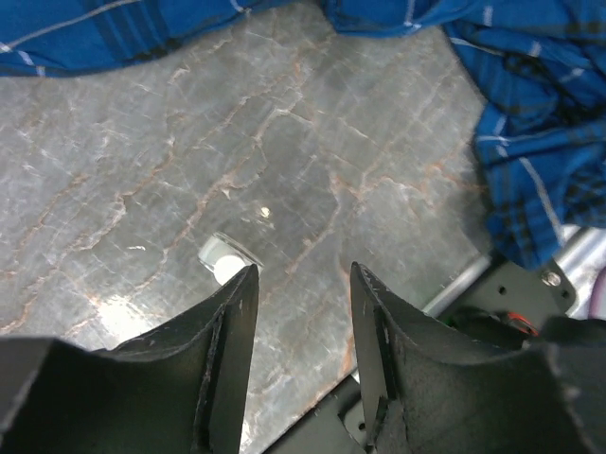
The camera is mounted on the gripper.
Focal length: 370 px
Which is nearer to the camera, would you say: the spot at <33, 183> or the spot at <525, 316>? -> the spot at <33, 183>
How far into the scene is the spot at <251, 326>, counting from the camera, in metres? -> roughly 0.133 meters
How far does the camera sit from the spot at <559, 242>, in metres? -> roughly 0.227 meters
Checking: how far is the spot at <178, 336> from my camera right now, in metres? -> roughly 0.082 meters
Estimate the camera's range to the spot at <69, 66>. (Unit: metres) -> roughly 0.214 meters
